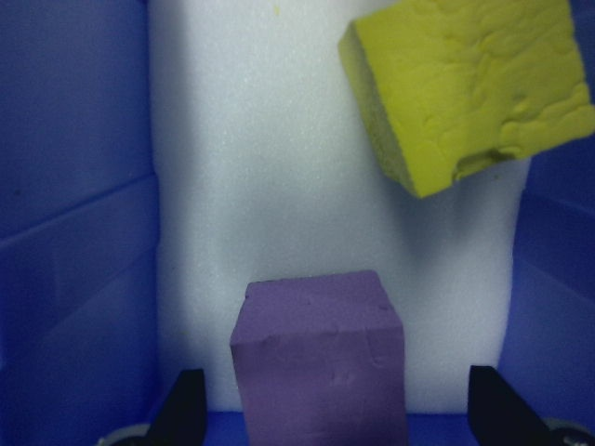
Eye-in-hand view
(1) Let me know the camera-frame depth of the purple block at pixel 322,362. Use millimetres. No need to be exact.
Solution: ~150 millimeters.
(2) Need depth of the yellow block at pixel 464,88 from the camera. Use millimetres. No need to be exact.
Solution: ~128 millimeters.
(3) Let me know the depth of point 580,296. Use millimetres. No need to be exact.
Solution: ~158 millimeters.
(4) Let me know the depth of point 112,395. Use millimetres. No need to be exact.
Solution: ~165 millimeters.
